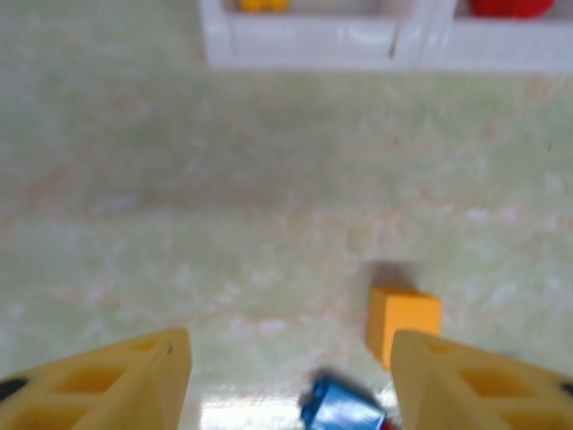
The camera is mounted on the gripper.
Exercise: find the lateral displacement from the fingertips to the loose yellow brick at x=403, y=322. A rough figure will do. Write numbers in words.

Right: six centimetres

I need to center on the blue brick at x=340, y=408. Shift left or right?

Right

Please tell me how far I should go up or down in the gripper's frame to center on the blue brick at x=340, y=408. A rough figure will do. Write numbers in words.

Down: thirteen centimetres

